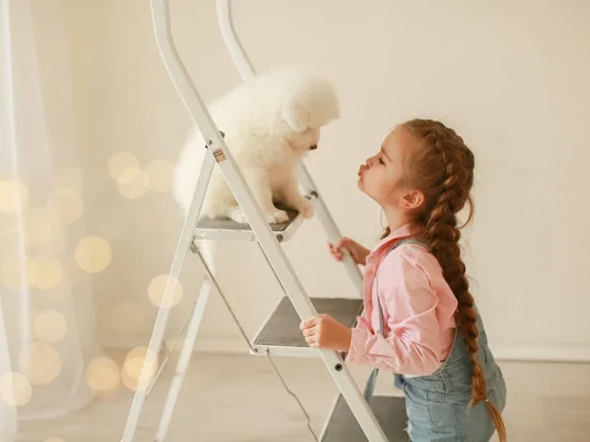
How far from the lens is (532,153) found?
1890mm

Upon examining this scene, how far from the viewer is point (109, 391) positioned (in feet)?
6.41

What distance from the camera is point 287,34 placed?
1889 millimetres

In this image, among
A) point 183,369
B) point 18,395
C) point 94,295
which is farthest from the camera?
point 94,295

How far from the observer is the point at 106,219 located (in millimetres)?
2108

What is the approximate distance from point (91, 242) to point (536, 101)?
1378mm

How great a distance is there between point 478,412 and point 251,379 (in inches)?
38.7

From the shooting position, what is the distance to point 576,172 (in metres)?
1.90

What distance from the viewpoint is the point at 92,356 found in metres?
2.01

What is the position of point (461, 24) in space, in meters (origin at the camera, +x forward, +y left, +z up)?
(1.82, -0.45, 0.53)

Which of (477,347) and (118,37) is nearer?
(477,347)

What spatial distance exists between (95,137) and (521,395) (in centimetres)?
145

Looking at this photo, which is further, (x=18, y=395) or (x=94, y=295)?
(x=94, y=295)

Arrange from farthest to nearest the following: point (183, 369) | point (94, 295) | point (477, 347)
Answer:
point (94, 295) > point (183, 369) > point (477, 347)

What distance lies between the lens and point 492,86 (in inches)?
72.9

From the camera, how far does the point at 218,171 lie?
1.21 metres

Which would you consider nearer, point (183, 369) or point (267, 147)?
point (267, 147)

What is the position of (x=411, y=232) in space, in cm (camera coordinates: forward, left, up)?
(115, -20, -2)

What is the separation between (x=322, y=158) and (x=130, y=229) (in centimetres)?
65

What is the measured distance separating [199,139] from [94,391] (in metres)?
1.02

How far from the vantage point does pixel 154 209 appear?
6.83 ft

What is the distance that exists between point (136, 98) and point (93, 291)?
0.64 meters

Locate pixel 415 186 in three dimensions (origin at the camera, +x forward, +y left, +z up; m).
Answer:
(1.13, -0.20, 0.06)
